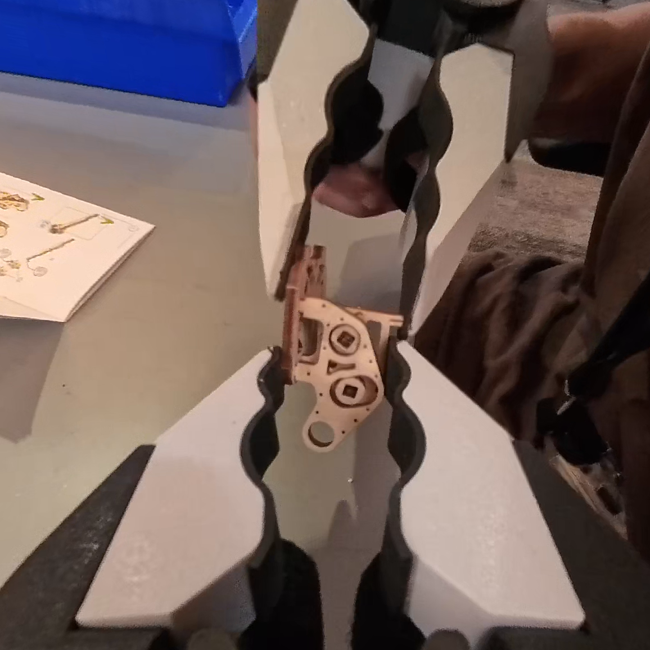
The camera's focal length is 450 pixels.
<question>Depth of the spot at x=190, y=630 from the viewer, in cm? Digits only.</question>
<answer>5.7</answer>
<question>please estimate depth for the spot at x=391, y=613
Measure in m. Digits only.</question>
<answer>0.171</answer>
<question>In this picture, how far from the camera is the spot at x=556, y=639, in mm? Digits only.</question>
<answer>54</answer>
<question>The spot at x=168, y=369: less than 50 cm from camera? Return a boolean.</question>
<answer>true</answer>
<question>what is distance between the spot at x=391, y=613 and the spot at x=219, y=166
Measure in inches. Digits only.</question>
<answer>12.6</answer>
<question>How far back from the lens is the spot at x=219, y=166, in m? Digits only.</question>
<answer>0.364</answer>
